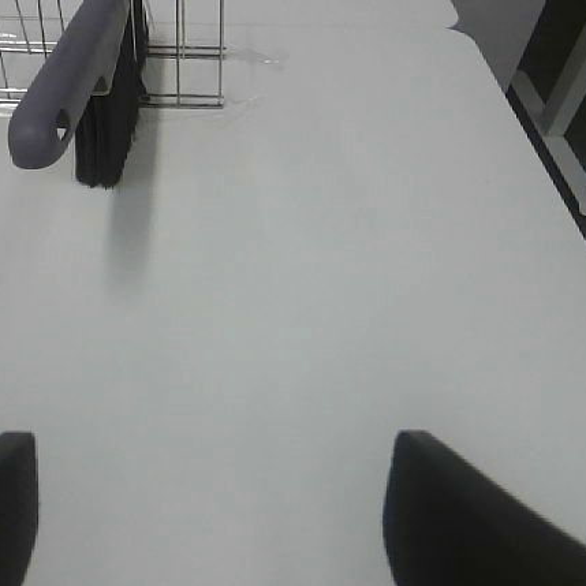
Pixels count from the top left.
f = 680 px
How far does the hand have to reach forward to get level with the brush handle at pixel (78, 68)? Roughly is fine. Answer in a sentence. In the gripper's forward direction, the gap from the tips to the brush handle at pixel (78, 68) measures 31 centimeters.
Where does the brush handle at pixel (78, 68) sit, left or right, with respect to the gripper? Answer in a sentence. The side of the gripper that the brush handle at pixel (78, 68) is on is the left.
